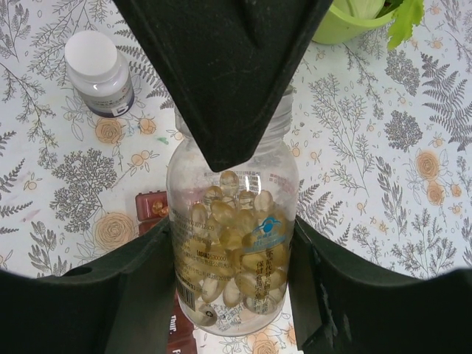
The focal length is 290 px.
**Question:** How deep is the cap located at (91, 51) relative to the fingertips, in the gripper's pointing direction (meters)?
**Answer:** 0.141 m

**Question:** Does the end effector have to travel left to line up with the cap located at (91, 51)? Yes or no?
**Answer:** yes

**Question:** tool tip to the pill bottle located at (231, 217), distance please
Give it in meters.
**Answer:** 0.057 m

